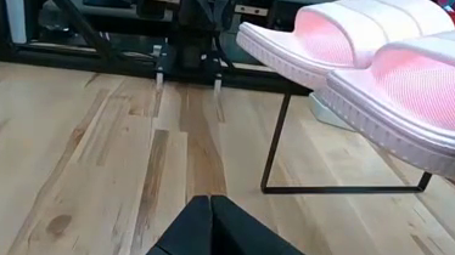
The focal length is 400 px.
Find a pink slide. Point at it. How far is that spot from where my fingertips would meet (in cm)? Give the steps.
Where the fingertips would meet: pixel (215, 211), depth ≈ 10.9 cm
Pink slide: pixel (346, 27), depth ≈ 25.3 cm
Ahead = object depth - fingertip depth = 25.3 - 10.9 = 14.4 cm
Right of the fingertips ≈ 9.9 cm
Down from the fingertips ≈ -9.4 cm
Total distance = sqrt(ahead^2 + right^2 + down^2) = sqrt(14.4^2 + 9.9^2 + (-9.4)^2) = 19.8 cm
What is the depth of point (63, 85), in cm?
65.9
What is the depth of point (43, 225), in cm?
34.1
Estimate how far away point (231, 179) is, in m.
0.447
